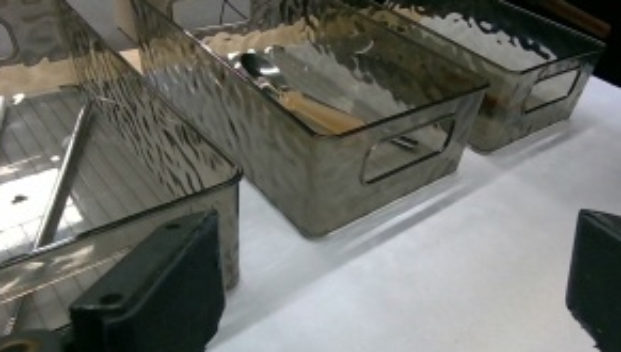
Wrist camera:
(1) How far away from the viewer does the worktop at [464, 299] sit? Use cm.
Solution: around 25.8 cm
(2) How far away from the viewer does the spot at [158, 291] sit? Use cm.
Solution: around 7.0 cm
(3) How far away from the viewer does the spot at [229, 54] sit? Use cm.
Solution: around 48.6 cm
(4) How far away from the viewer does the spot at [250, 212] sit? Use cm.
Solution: around 30.6 cm
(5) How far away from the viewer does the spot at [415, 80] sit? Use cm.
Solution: around 37.2 cm
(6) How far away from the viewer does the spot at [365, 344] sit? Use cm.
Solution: around 23.1 cm
